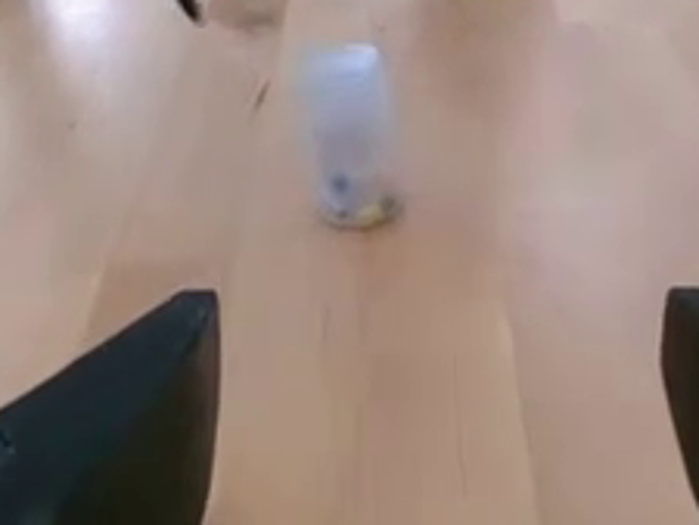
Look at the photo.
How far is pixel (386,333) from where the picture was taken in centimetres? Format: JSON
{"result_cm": 32.4}
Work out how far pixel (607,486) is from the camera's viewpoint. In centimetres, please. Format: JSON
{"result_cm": 26.4}
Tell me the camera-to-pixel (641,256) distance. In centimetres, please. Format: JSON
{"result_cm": 33.7}
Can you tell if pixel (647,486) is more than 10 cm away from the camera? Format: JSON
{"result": true}
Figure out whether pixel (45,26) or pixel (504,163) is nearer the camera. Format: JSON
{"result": "pixel (504,163)"}
